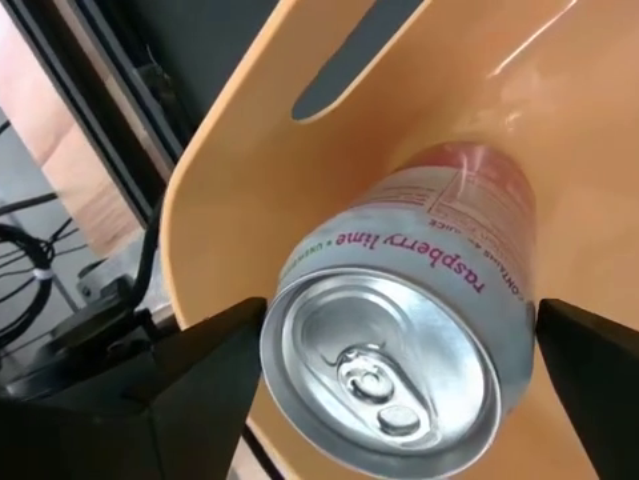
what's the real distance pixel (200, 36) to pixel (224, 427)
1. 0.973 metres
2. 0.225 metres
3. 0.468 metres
2. 0.225 metres
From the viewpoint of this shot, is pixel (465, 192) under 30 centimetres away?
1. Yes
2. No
1. Yes
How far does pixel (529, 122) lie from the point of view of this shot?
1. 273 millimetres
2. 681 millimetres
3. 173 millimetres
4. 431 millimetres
3. 173 millimetres
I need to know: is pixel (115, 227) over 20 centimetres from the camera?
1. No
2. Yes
2. Yes
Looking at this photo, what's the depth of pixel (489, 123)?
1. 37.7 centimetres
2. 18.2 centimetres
2. 18.2 centimetres
